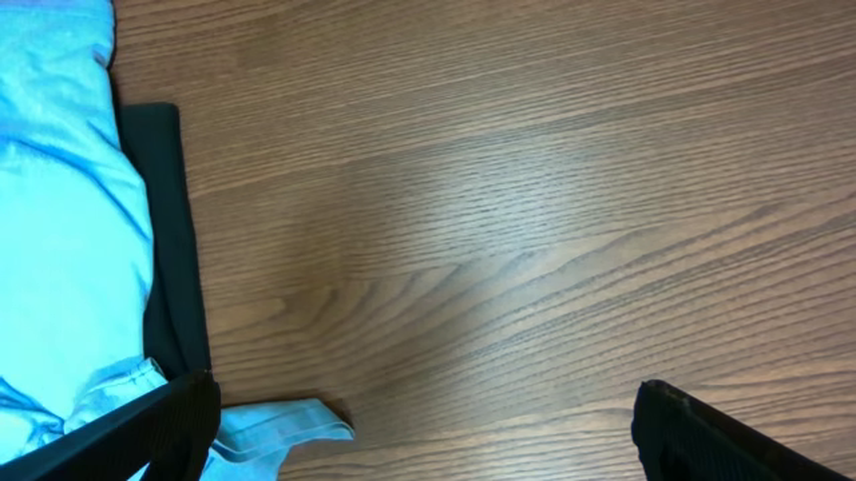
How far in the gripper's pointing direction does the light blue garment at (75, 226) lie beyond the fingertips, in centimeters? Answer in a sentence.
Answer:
The gripper's remaining advance to be level with the light blue garment at (75, 226) is 20.4 cm.
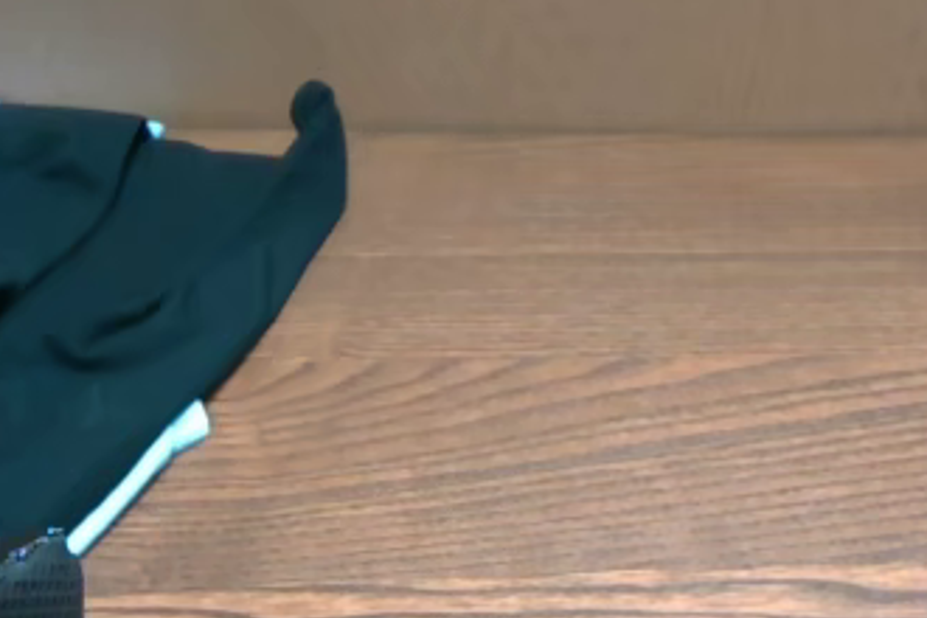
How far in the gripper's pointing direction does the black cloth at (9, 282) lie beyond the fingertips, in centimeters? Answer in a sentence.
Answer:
The gripper's remaining advance to be level with the black cloth at (9, 282) is 27.9 cm.
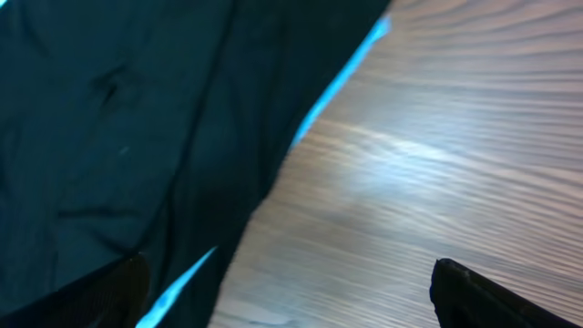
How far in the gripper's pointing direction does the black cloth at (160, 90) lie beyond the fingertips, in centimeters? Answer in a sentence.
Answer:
The gripper's remaining advance to be level with the black cloth at (160, 90) is 15.8 cm.
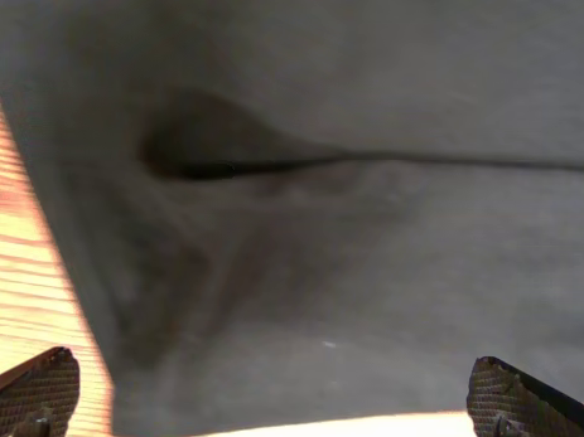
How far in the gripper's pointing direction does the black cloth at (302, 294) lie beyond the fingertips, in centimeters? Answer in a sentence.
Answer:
The gripper's remaining advance to be level with the black cloth at (302, 294) is 8.8 cm.
